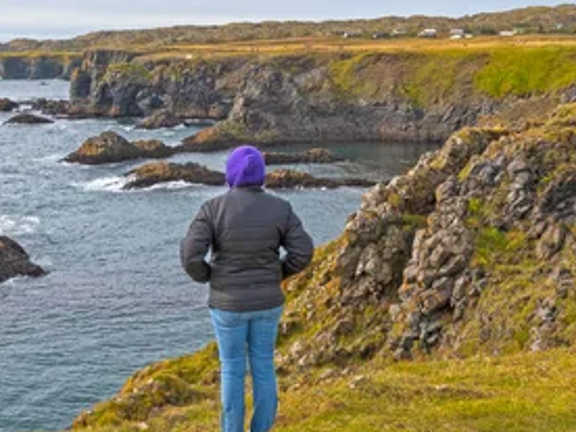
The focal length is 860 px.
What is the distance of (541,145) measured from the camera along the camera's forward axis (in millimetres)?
39801

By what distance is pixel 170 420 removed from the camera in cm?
2121

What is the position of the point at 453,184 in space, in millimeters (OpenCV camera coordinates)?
(7242, -1362, 39162)

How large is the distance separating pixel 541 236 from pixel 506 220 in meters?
1.75

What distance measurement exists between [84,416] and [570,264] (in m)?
19.0

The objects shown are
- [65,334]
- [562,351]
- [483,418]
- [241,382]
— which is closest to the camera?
[241,382]

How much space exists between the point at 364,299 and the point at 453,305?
4.35 metres

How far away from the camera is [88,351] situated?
52.2 m

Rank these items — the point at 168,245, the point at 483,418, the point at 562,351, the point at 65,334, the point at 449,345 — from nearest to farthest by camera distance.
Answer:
1. the point at 483,418
2. the point at 562,351
3. the point at 449,345
4. the point at 65,334
5. the point at 168,245

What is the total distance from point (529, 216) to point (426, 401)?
65.4 ft

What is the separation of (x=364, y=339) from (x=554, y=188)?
10.3 meters

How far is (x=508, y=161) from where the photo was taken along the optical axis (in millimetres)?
39118

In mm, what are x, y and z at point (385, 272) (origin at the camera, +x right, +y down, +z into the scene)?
(4118, 2449, 37743)

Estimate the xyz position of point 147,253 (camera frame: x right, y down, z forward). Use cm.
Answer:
(-1261, 337, 7579)

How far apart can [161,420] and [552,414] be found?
9.10m

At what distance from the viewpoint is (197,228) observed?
13820 millimetres

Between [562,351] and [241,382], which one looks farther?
[562,351]

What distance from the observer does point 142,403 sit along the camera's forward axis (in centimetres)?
2448

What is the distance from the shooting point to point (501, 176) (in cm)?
3865

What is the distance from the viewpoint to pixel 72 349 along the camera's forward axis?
52.5m

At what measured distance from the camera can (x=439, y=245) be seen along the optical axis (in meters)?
36.5

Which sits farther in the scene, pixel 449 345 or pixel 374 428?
pixel 449 345

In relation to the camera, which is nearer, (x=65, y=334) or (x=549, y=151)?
(x=549, y=151)
